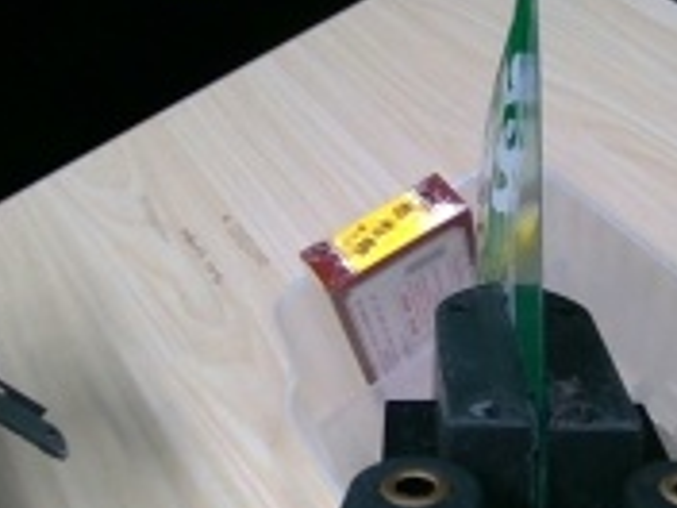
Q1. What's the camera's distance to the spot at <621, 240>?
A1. Estimated at 31.9 cm.

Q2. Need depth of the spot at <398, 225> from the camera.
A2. I'd say 29.5 cm.

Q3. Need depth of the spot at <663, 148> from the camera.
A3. It's 45.2 cm away.

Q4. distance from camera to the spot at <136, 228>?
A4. I'd say 51.3 cm.

